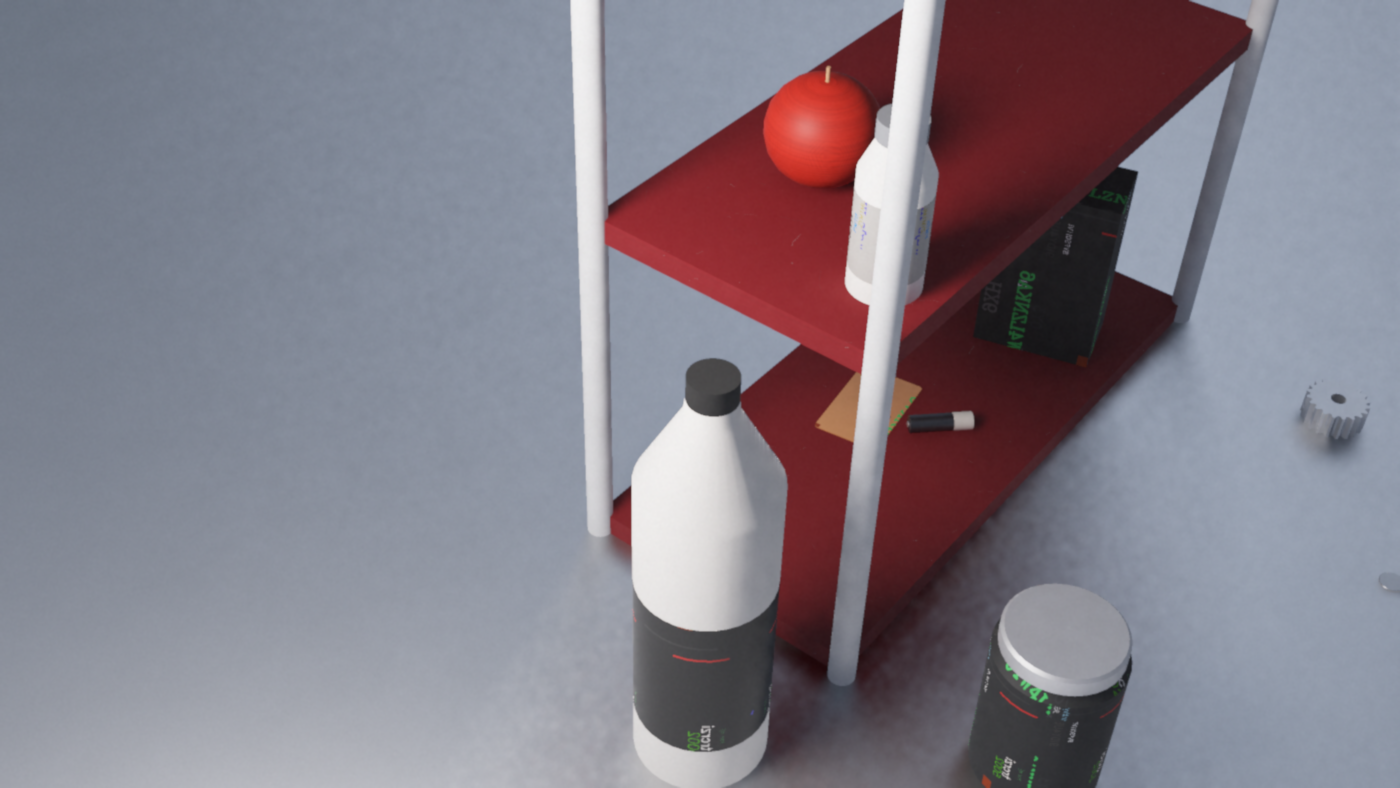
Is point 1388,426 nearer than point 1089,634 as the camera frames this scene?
No

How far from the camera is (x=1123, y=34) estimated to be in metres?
1.228

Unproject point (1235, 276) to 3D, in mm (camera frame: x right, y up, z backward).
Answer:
(478, 105, -1476)

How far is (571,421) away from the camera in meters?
1.312

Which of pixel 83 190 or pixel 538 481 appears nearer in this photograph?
pixel 538 481

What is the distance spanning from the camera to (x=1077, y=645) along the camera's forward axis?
980 mm

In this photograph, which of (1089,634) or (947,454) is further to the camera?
(947,454)

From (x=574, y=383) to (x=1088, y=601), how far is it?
49.9 cm

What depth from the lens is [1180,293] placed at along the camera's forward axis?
4.611 feet

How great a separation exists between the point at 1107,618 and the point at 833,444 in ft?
1.070

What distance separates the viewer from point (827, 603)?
3.777 ft

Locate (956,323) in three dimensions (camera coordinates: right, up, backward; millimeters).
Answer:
(216, 59, -1388)

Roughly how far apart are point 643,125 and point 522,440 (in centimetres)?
46.8

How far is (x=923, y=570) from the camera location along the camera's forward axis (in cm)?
117.7

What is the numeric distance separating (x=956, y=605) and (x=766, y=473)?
0.321 meters

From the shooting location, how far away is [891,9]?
1.831 metres

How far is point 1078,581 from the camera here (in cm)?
119.6
